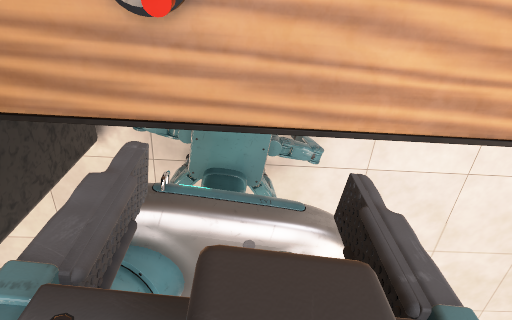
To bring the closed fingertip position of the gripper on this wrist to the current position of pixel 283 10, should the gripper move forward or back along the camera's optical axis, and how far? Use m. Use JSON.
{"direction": "forward", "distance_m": 0.227}

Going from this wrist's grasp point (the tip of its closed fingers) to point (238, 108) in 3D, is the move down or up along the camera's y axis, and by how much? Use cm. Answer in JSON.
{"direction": "up", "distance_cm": 8.2}

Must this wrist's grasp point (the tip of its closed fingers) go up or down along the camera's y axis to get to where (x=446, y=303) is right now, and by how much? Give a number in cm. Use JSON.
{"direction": "down", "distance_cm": 3.1}

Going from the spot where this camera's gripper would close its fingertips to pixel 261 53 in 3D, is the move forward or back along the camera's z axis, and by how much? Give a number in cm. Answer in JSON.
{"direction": "forward", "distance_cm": 25.0}

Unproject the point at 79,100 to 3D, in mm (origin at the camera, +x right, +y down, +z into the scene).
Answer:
(-237, -80, 432)

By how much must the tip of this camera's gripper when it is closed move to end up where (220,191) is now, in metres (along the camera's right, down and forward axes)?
(-0.055, 0.041, 0.375)

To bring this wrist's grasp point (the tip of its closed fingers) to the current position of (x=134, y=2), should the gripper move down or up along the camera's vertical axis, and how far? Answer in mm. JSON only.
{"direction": "up", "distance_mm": 175}

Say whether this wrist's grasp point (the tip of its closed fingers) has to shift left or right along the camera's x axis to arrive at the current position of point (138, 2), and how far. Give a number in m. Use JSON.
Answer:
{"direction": "left", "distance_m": 0.119}

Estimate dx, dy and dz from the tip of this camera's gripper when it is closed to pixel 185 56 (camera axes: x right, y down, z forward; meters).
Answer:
(-0.085, -0.142, 0.250)

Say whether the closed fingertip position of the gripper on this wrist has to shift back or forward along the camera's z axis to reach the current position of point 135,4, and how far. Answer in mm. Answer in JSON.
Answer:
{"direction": "forward", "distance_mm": 180}

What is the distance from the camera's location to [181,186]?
1.724 ft

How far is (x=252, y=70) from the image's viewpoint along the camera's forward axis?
0.418 meters

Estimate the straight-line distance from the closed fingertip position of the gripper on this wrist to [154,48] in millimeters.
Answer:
312

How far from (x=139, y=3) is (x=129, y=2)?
0.034ft

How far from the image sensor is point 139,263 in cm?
46.7

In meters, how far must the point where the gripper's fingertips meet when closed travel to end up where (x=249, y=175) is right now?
1.061

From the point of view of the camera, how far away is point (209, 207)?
49.3 cm

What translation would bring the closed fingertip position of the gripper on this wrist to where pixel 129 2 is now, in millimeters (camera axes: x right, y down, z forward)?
(-128, -176, 179)
